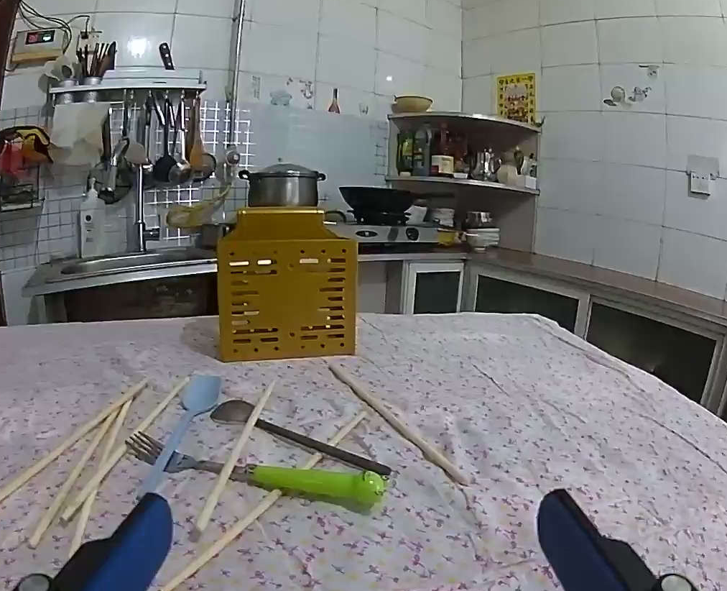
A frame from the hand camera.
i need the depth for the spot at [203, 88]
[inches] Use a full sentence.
The distance between the camera and the spot at [203, 88] comes out to 57.8 inches.
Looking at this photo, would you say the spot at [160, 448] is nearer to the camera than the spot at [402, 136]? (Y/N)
Y
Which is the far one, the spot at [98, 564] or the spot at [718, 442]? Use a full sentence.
Out of the spot at [98, 564] and the spot at [718, 442], the one further from the camera is the spot at [718, 442].
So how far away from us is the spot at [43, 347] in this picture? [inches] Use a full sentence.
Measured from the camera, the spot at [43, 347] is 18.6 inches away.
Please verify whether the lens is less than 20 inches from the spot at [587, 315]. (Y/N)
N
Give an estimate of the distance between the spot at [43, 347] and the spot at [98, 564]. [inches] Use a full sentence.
Between the spot at [43, 347] and the spot at [98, 564], the distance is 21.8 inches.
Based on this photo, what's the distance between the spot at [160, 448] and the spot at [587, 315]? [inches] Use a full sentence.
In the real scene, the spot at [160, 448] and the spot at [587, 315] are separated by 53.8 inches, point to point.
